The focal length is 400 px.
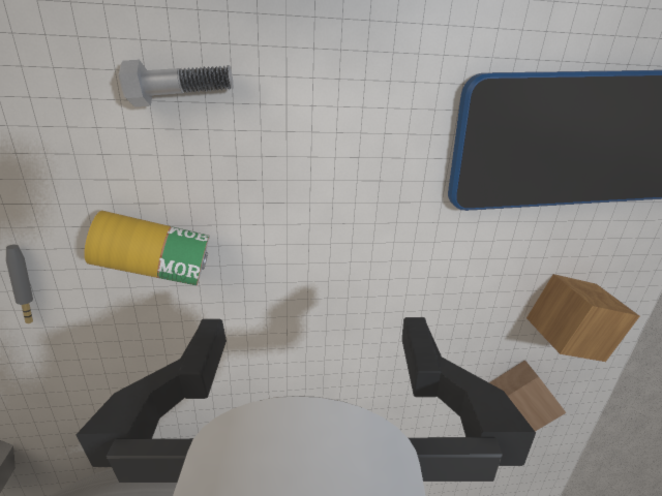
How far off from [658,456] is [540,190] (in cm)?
240.2

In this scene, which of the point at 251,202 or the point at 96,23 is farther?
the point at 251,202

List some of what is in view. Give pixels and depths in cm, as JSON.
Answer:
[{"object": "plug", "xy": [20, 280], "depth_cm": 20.0}, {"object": "battery", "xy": [146, 248], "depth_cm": 18.3}, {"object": "bolt", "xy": [169, 81], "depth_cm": 16.4}, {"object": "phone", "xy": [558, 138], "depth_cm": 20.4}, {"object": "block", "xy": [580, 318], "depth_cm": 22.9}]

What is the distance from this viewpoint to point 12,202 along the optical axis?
190 mm

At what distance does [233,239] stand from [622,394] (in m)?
1.97

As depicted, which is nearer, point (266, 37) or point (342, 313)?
point (266, 37)

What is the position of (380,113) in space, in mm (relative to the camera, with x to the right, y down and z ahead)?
(24, -65, 194)

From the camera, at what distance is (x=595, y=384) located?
309mm

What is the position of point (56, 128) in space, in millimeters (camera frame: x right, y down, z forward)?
(-121, -53, 178)

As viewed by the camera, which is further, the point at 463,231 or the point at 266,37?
the point at 463,231

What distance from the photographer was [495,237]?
0.24 meters

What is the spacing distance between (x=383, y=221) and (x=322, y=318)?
0.07m

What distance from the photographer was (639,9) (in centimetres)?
18.9

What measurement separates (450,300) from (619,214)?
11.1cm

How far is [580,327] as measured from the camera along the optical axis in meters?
0.23

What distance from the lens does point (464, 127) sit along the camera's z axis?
0.20 m

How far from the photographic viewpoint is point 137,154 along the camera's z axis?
18.8cm

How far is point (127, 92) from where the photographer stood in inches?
6.36
